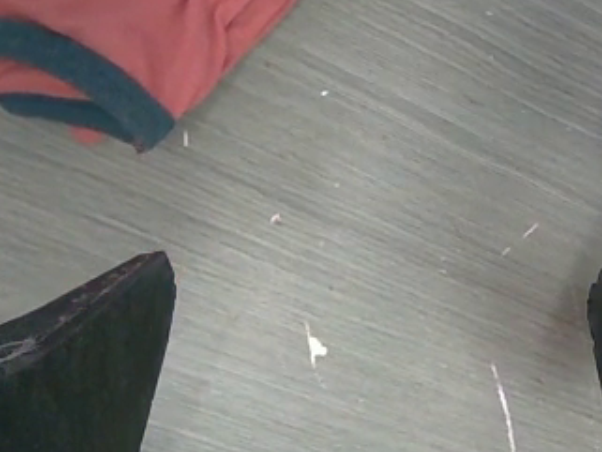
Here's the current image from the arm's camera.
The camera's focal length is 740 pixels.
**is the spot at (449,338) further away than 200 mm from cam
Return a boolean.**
True

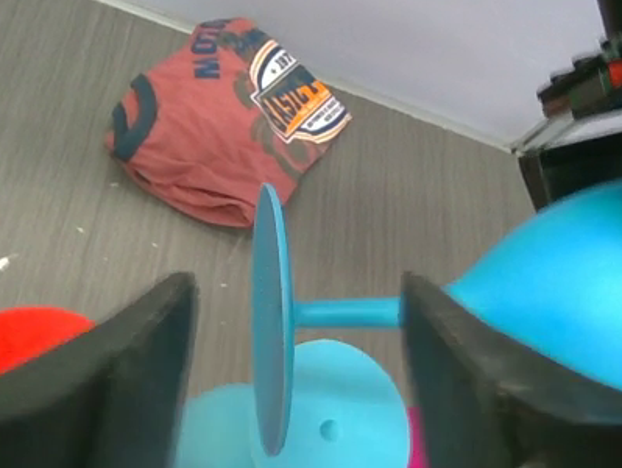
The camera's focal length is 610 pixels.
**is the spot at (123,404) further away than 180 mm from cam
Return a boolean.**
False

